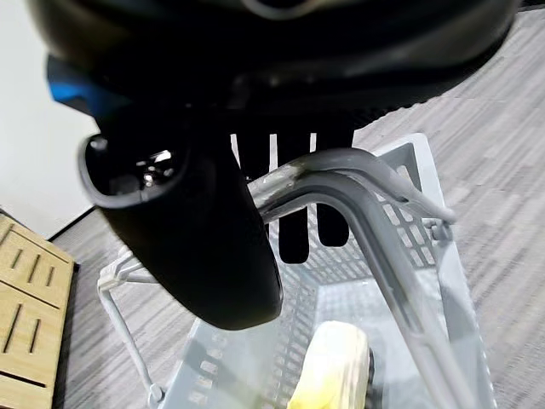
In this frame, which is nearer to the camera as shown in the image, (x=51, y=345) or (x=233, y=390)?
(x=233, y=390)

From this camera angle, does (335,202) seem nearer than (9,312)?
Yes

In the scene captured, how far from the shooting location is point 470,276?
2.104ft

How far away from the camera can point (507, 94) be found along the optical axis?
1.035m

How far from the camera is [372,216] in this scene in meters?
0.076

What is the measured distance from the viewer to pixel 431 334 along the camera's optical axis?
0.086 metres

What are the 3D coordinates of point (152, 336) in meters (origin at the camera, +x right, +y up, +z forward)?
(-0.485, -0.503, 1.046)

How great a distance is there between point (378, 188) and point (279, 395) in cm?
27.7

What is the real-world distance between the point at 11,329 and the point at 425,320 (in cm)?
145.3

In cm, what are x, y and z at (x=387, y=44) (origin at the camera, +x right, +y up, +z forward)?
(2.0, 2.9, 4.5)

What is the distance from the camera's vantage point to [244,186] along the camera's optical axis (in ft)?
0.214

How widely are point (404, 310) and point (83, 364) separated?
1498 mm

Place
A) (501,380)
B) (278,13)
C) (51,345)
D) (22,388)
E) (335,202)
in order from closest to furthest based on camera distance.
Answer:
(278,13), (335,202), (501,380), (22,388), (51,345)

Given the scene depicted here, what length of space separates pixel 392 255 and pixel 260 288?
0.135ft

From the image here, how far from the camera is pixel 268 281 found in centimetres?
7.3

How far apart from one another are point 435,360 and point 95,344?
150.2 cm

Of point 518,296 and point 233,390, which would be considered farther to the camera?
point 518,296

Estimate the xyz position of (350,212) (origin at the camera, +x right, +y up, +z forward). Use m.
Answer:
(0.023, 0.000, 0.076)

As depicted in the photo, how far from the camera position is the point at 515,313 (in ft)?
1.795

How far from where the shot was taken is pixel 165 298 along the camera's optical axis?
118.4 cm

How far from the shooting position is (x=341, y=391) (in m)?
0.235

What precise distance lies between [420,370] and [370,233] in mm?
71

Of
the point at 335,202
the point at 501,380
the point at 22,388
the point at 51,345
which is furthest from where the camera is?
the point at 51,345
